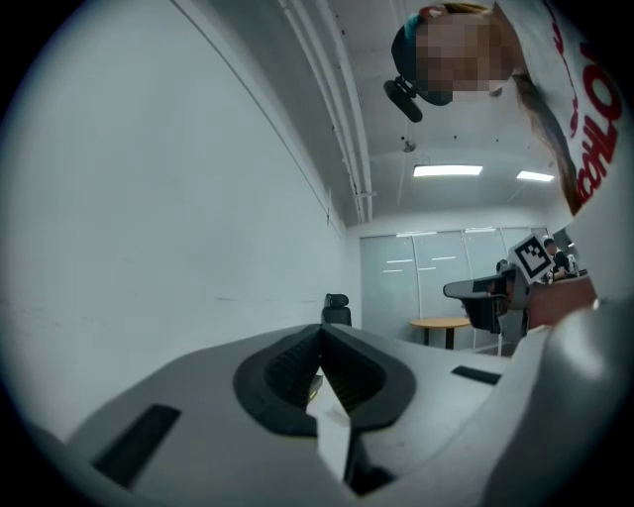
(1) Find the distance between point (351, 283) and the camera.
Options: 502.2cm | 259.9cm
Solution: 259.9cm
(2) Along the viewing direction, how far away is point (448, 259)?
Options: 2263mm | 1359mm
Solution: 2263mm
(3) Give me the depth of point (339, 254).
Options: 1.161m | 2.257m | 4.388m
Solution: 2.257m
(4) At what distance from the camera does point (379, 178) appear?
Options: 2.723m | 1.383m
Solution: 2.723m
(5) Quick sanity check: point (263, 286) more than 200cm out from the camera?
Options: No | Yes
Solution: No
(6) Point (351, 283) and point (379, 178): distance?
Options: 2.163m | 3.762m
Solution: 2.163m
